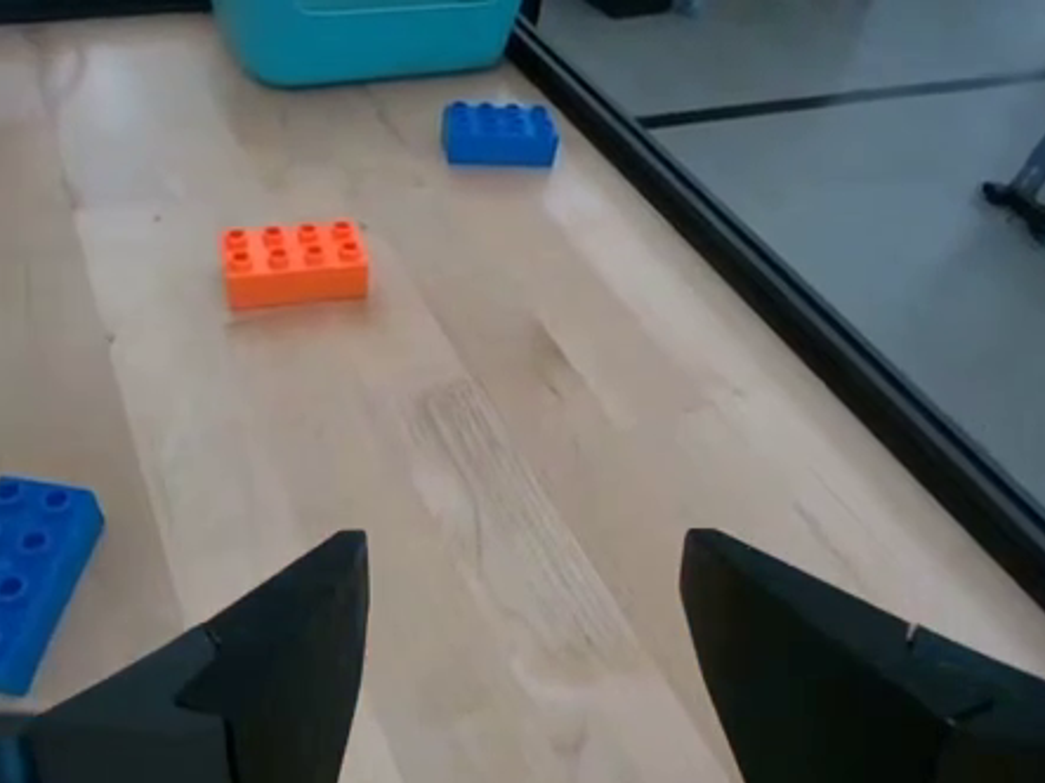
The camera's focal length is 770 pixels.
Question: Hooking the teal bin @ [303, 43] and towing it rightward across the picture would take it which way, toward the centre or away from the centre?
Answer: toward the centre

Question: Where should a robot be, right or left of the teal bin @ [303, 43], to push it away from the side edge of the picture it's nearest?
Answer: left

